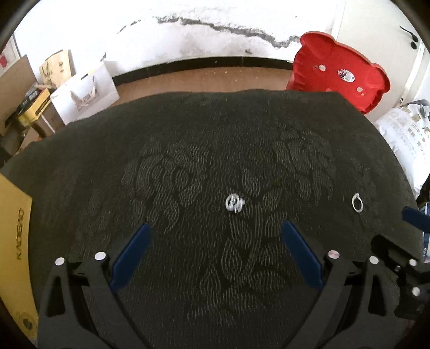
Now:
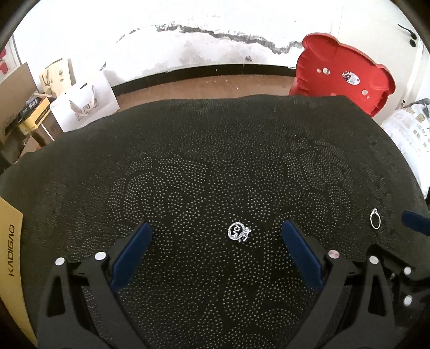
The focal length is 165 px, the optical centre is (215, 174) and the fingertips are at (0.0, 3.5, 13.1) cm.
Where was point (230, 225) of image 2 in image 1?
[227, 196]
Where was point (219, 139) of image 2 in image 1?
[219, 127]
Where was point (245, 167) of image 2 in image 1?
[241, 152]
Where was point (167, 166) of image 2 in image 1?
[174, 149]
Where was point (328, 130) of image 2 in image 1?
[317, 123]
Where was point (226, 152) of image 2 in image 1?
[225, 139]
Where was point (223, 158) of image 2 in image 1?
[222, 143]
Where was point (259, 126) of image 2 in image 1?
[253, 117]
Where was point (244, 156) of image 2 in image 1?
[240, 142]
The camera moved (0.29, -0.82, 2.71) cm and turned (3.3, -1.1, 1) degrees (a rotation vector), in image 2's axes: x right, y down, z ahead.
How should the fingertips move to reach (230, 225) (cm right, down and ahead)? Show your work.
Match in image 1: (227, 196)
Lens distortion: too large to triangulate
Depth ≈ 11.6 cm
Right of the camera = (x - centre x) * depth / focal length = (230 - 215) * 11.6 / 165 = 1.1 cm
Down from the camera = (y - centre y) * depth / focal length = (225 - 174) * 11.6 / 165 = 3.6 cm
From the fingertips = (right, down, depth) - fingertips = (1.1, 3.6, 11.6) - (0.0, 3.5, 13.1) = (1.1, 0.1, -1.5) cm
Would closing now pinch that exact spot? yes
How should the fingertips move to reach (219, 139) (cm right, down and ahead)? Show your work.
Match in image 1: (219, 127)
Lens distortion: small
Without the rotation = (219, 127) rotated by (-3.3, 1.1, -1) degrees = (221, 137)
Parallax in x = 221 - 219 = 2 px, too small to triangulate
Depth ≈ 16.3 cm
Right of the camera ≈ 0.5 cm
Down from the camera ≈ -3.6 cm
From the fingertips = (right, down, depth) - fingertips = (0.5, -3.6, 16.3) - (0.0, 3.5, 13.1) = (0.5, -7.1, 3.2) cm
Would closing now pinch that exact spot? no
